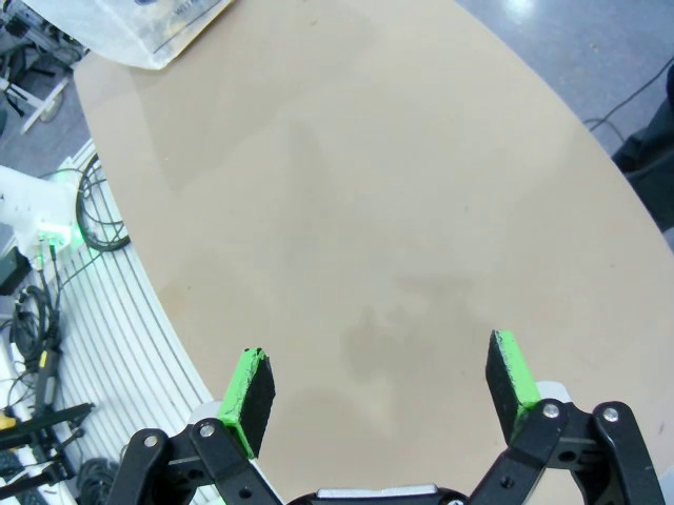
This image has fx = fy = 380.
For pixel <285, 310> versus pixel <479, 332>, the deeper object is pixel <285, 310>.
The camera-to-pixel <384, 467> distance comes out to 0.315 metres.
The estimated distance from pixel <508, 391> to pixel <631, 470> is 0.049 metres.
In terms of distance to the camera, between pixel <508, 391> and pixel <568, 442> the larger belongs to pixel <508, 391>.
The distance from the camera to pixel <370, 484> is 0.315 metres.
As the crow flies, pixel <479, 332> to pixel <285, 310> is 0.179 metres.
